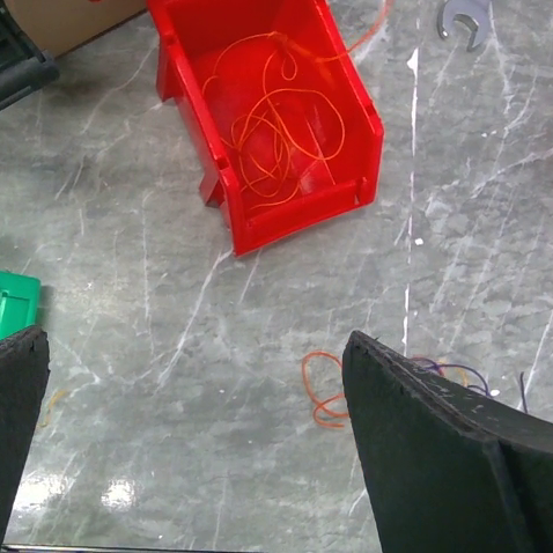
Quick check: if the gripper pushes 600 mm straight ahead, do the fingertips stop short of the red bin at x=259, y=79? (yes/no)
no
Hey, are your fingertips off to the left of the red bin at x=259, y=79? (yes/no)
yes
